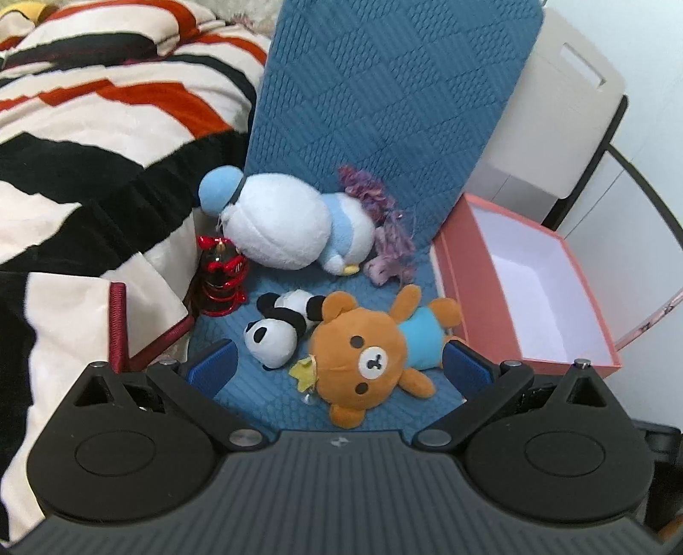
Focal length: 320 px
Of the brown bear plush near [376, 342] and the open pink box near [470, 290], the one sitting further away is the open pink box.
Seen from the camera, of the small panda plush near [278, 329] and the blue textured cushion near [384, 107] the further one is the blue textured cushion.
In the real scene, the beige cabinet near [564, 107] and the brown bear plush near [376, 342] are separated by 53.9cm, point to point.
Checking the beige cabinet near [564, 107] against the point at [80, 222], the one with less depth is the point at [80, 222].
